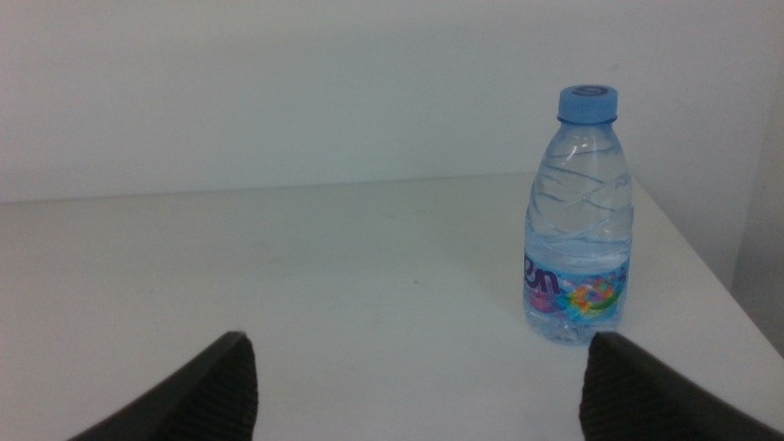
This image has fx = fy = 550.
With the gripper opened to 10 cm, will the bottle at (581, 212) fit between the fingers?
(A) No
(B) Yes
B
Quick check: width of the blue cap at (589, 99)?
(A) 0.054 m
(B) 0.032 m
B
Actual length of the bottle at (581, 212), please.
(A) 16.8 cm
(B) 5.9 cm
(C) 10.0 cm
A
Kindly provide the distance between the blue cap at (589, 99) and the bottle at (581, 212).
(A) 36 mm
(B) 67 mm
B
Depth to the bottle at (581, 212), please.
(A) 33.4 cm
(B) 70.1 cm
A
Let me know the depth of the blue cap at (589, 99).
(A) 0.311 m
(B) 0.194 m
A
